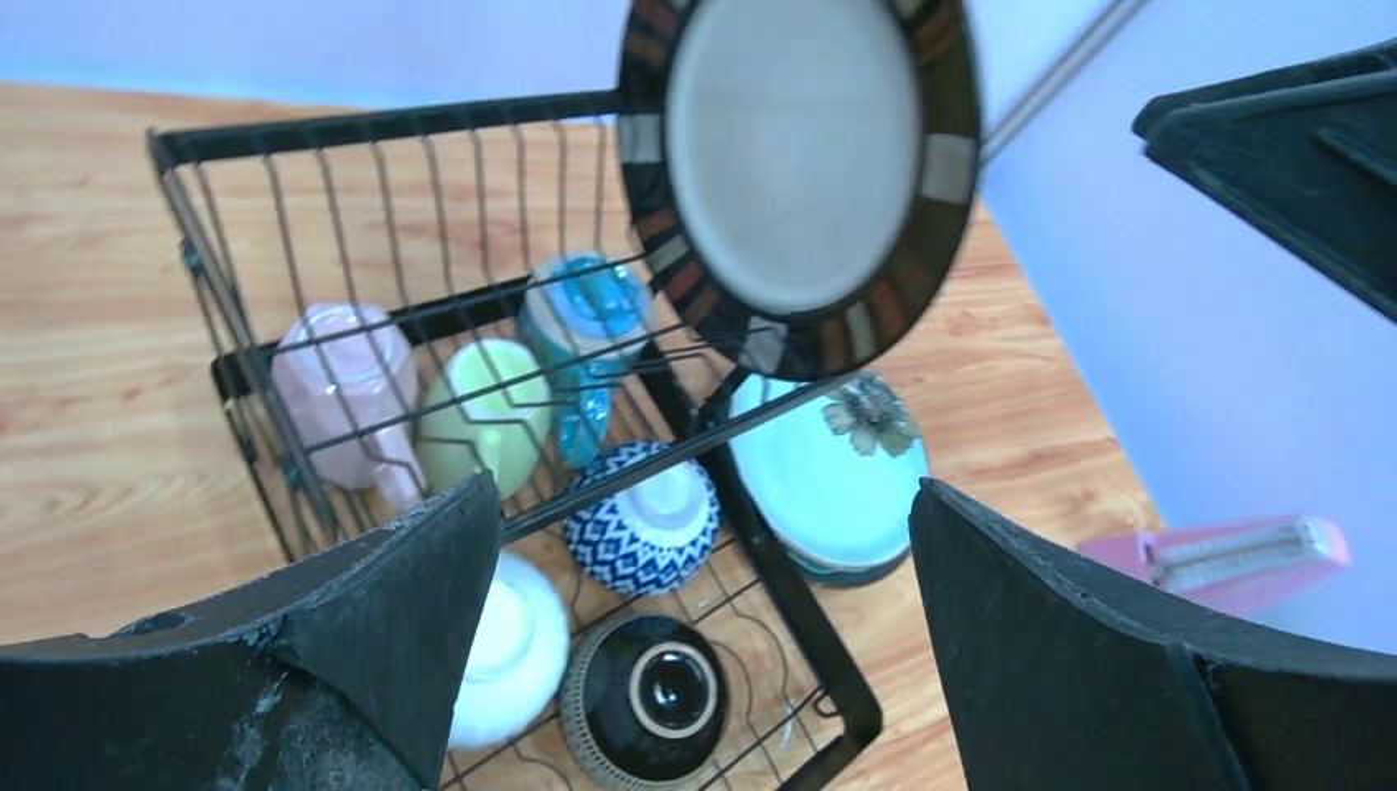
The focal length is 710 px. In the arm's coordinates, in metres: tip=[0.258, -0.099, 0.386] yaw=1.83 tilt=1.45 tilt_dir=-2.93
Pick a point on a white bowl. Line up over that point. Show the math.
White bowl: pixel (516, 666)
Where the gripper would land: (505, 697)
Error right in the picture ~ 0.003 m
Error up in the picture ~ 0.015 m
Picture right, in the arm's axes = (cos(yaw), sin(yaw)) = (cos(1.83), sin(1.83)) = (-0.256, 0.967)
Picture up, in the arm's axes = (-sin(yaw), cos(yaw)) = (-0.967, -0.256)
Move = error right * picture right + error up * picture up = 0.003 * (-0.256, 0.967) + 0.015 * (-0.967, -0.256) = (-0.015, -0.001) m
Goal = tip + move = (0.258, -0.099) + (-0.015, -0.001) = (0.243, -0.100) m
Length of the move = sqrt((-0.015)**2 + (-0.001)**2) = 0.015 m
Already lined up (within 0.02 m)? 0.015 < 0.02, so yes
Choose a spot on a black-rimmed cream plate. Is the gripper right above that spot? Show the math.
Black-rimmed cream plate: pixel (798, 124)
Where the gripper would land: (505, 697)
Error right in the picture ~ 0.065 m
Error up in the picture ~ 0.213 m
Picture right, in the arm's axes = (cos(yaw), sin(yaw)) = (cos(1.83), sin(1.83)) = (-0.256, 0.967)
Picture up, in the arm's axes = (-sin(yaw), cos(yaw)) = (-0.967, -0.256)
Move = error right * picture right + error up * picture up = 0.065 * (-0.256, 0.967) + 0.213 * (-0.967, -0.256) = (-0.223, 0.008) m
Goal = tip + move = (0.258, -0.099) + (-0.223, 0.008) = (0.035, -0.091) m
Length of the move = sqrt((-0.223)**2 + 0.008**2) = 0.223 m
Lined up (within 0.02 m)? 0.223 >= 0.02, so no
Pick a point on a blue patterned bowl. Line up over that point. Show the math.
Blue patterned bowl: pixel (638, 536)
Where the gripper would land: (505, 697)
Error right in the picture ~ 0.072 m
Error up in the picture ~ 0.105 m
Picture right, in the arm's axes = (cos(yaw), sin(yaw)) = (cos(1.83), sin(1.83)) = (-0.256, 0.967)
Picture up, in the arm's axes = (-sin(yaw), cos(yaw)) = (-0.967, -0.256)
Move = error right * picture right + error up * picture up = 0.072 * (-0.256, 0.967) + 0.105 * (-0.967, -0.256) = (-0.120, 0.043) m
Goal = tip + move = (0.258, -0.099) + (-0.120, 0.043) = (0.138, -0.056) m
Length of the move = sqrt((-0.120)**2 + 0.043**2) = 0.127 m
Already lined up (within 0.02 m)? 0.127 >= 0.02, so no
